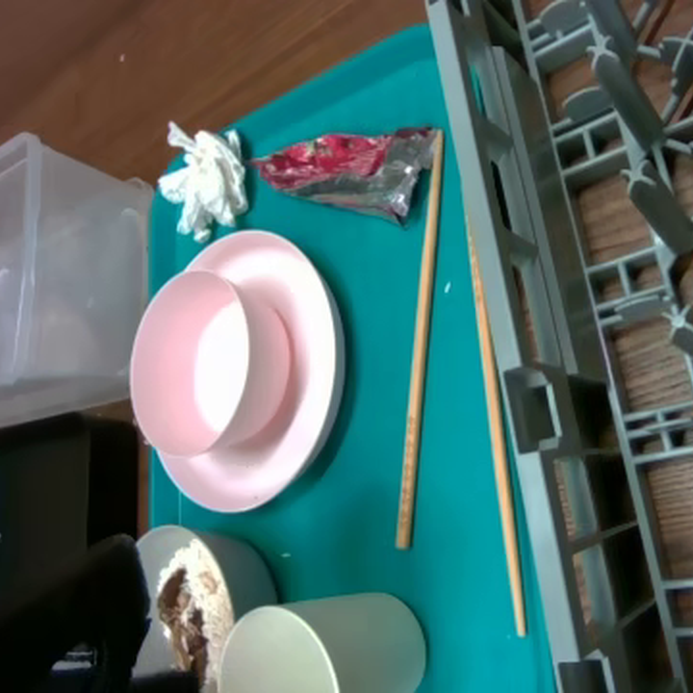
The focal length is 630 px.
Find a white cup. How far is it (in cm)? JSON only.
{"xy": [339, 643], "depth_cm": 27.5}
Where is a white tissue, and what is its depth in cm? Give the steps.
Position in the image: (203, 185)
Edges: (197, 241), (210, 134)
Apparent size = √((210 - 197)² + (241 - 134)²) = 108 px
Actual size ≈ 7.9 cm
Depth = focal length · actual size / apparent size = 630 · 7.9 / 108 = 46.1 cm
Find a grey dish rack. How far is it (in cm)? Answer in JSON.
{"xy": [532, 156], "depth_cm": 28.2}
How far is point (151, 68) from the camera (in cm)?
56.4
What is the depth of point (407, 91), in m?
0.391
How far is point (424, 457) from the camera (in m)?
0.347
